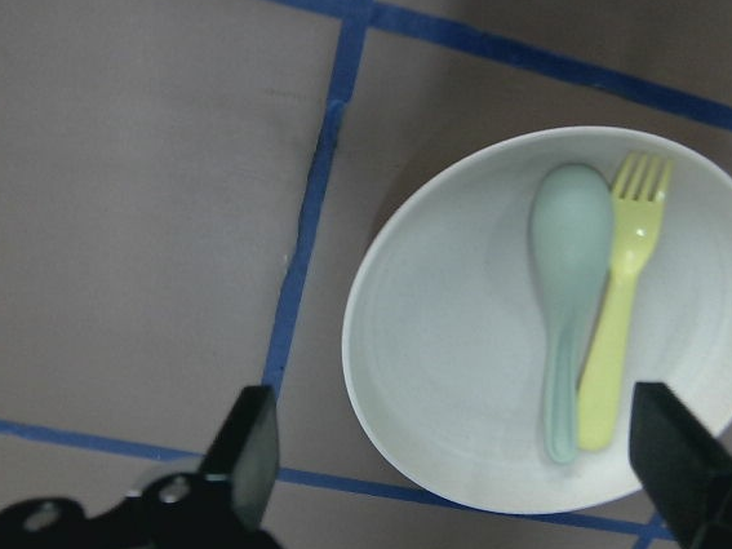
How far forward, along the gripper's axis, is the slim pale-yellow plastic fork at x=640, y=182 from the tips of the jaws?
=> Looking down the gripper's axis, the fingertips are behind the slim pale-yellow plastic fork at x=640, y=182 by 10.9 cm.
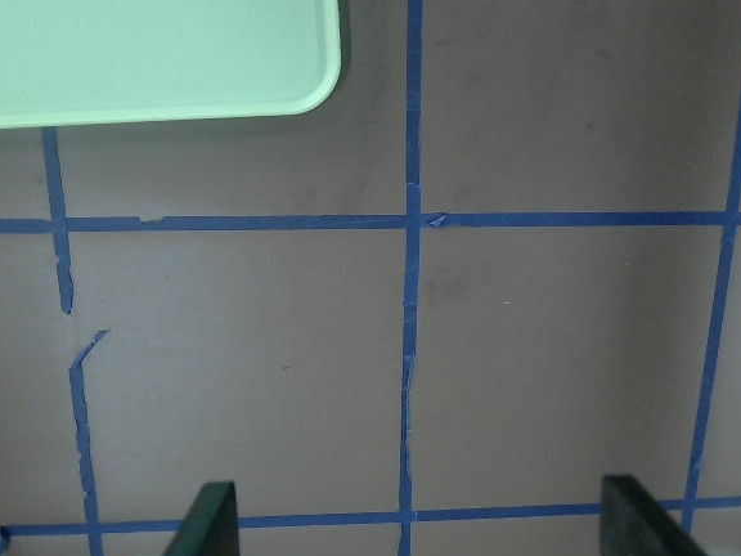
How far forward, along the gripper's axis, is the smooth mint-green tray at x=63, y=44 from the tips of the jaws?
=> Looking down the gripper's axis, the fingertips are behind the smooth mint-green tray at x=63, y=44 by 23.6 cm.
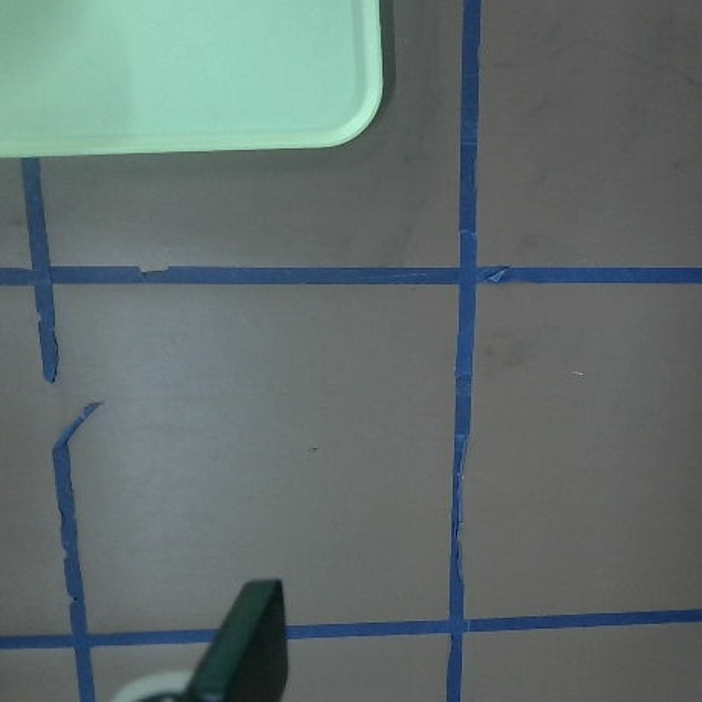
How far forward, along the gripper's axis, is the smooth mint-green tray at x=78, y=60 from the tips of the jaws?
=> Looking down the gripper's axis, the fingertips are behind the smooth mint-green tray at x=78, y=60 by 23.3 cm.
